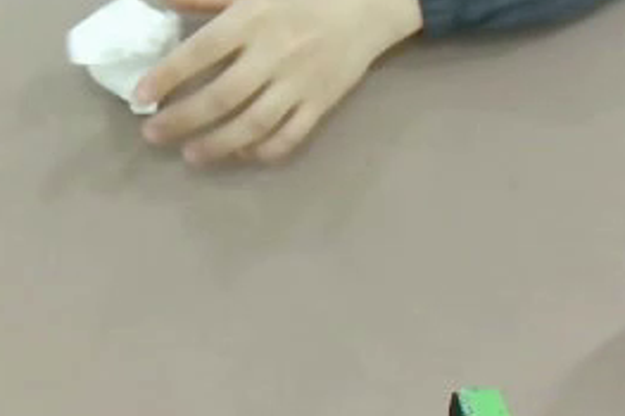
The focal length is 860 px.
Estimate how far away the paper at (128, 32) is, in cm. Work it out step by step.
Actual size ≈ 5.7 cm
Edge pixels: (106, 87), (141, 1)
Apparent size = sqrt((141 - 106)^2 + (87 - 1)^2) = 93 px
Depth = focal length * actual size / apparent size = 860 * 5.7 / 93 = 52.7 cm
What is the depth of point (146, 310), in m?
0.471
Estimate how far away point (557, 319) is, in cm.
46.1
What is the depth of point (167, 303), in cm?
47.2
